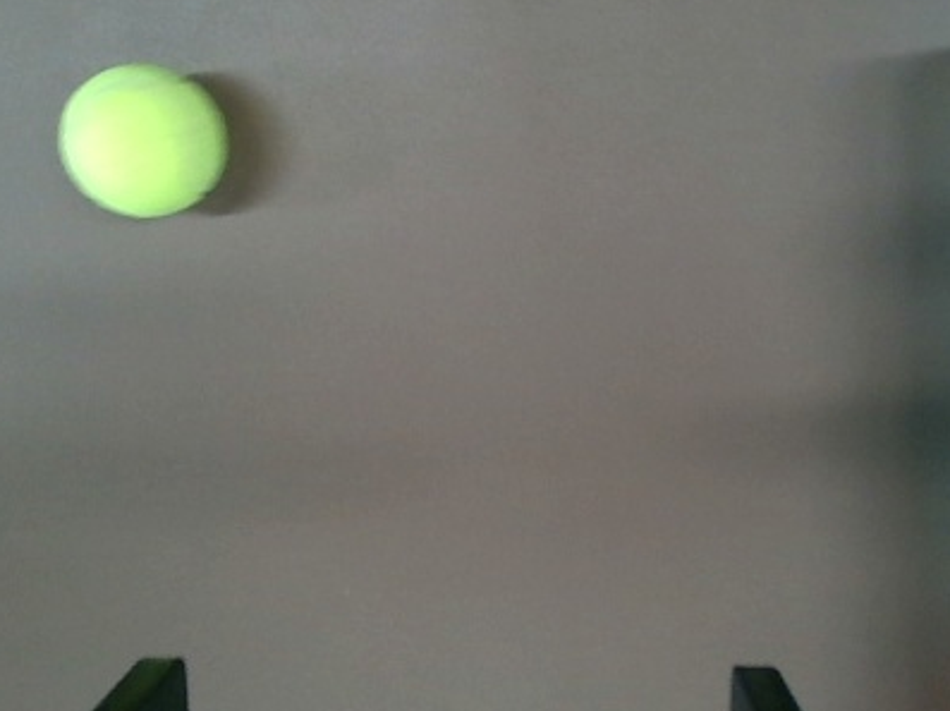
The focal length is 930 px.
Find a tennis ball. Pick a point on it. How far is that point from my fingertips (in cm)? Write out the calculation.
Where the fingertips would meet: pixel (466, 685), depth ~ 16.4 cm
Tennis ball: pixel (142, 130), depth ~ 38.7 cm
Ahead = object depth - fingertip depth = 38.7 - 16.4 = 22.3 cm
Right of the fingertips ~ -15.1 cm
Down from the fingertips ~ -15.1 cm
Straight-line distance = sqrt(ahead**2 + right**2 + down**2) = sqrt(22.3**2 + (-15.1)**2 + (-15.1)**2) = 30.9 cm
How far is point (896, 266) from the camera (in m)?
0.42
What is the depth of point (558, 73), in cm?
41.6
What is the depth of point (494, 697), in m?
0.50
